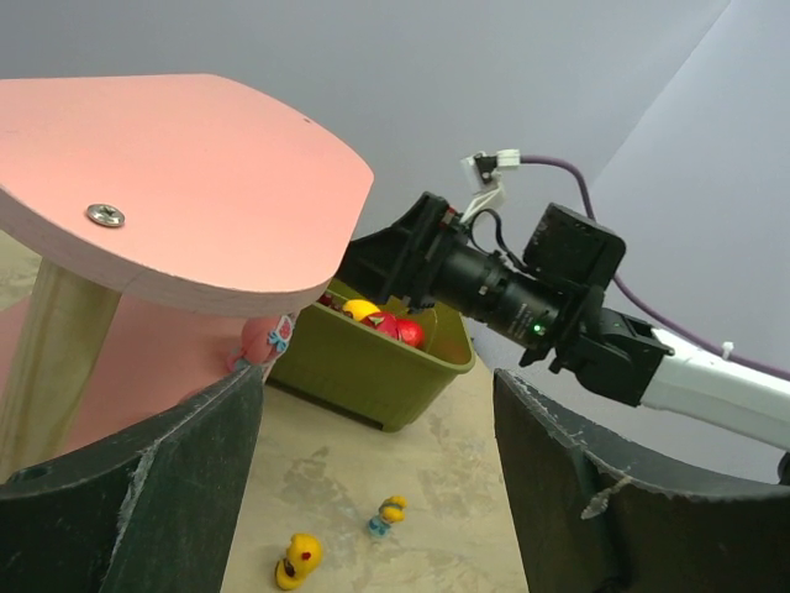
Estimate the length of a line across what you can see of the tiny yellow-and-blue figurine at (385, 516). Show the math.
True size ≈ 5.9 cm
Edge pixels: (369, 531), (405, 500)
Size in the image = √((405 − 369)² + (531 − 500)²) = 48 px
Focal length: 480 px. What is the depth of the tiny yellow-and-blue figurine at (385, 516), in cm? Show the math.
Distance from the camera = focal length × true size ÷ size in the image = 480 × 5.9 ÷ 48 = 59.0 cm
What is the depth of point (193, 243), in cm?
20.1
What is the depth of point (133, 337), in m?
0.366
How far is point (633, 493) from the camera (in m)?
0.063
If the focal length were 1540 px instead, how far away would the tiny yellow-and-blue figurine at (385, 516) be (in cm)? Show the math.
Distance from the camera = focal length × true size ÷ size in the image = 1540 × 5.9 ÷ 48 = 189.3 cm
